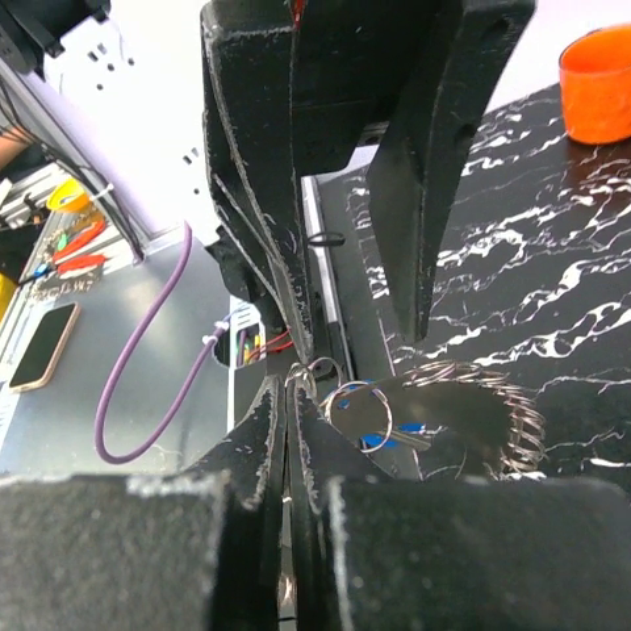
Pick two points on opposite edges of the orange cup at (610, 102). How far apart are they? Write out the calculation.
Actual size ≈ 11.4 cm
Endpoints: (610, 28), (610, 142)
Size in the image = 142 − 28 = 114 px
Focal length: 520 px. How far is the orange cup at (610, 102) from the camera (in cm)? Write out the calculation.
Distance from the camera = focal length × actual size / size in the image = 520 × 11.4 / 114 = 52.0 cm
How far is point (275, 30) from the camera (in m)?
0.122
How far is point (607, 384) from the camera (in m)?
0.381
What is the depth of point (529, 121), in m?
0.621
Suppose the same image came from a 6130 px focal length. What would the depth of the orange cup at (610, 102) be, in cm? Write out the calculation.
Distance from the camera = focal length × actual size / size in the image = 6130 × 11.4 / 114 = 613.0 cm
